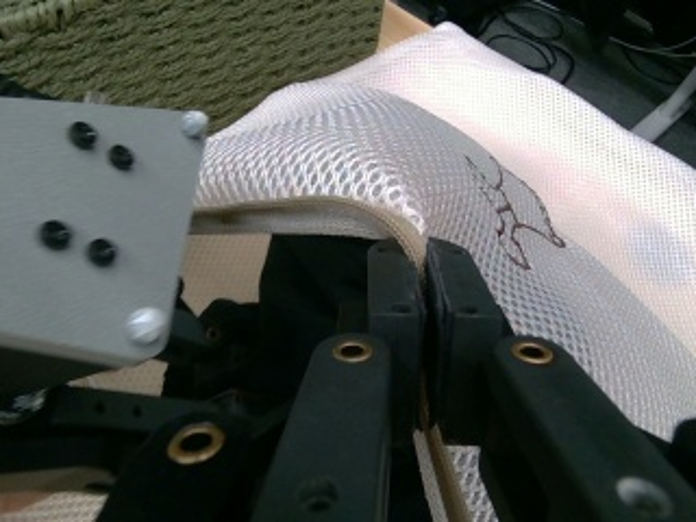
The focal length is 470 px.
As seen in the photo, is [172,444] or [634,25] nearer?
[172,444]

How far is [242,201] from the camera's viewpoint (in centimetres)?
13.9

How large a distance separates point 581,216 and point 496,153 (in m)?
0.076

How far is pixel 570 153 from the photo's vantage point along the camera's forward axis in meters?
0.347

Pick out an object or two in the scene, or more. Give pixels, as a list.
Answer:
- white mesh bag [586, 218]

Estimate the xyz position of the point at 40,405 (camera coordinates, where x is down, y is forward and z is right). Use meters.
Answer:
(0.034, 0.114, -0.072)

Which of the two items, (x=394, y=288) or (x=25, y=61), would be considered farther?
(x=25, y=61)

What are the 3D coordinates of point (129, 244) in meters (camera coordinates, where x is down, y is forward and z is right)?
(-0.003, 0.093, -0.042)

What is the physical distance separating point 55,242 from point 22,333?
0.016m

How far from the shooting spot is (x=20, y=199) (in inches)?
3.28

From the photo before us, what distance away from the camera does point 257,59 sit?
32.0 centimetres

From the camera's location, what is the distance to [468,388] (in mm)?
80

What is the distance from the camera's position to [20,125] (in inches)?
3.45

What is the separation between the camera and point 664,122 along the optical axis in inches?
52.08

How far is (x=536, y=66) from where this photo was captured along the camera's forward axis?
146.1 centimetres

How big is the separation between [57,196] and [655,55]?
75.15 inches

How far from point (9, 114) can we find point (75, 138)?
10 millimetres

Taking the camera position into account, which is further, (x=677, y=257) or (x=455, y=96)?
(x=455, y=96)
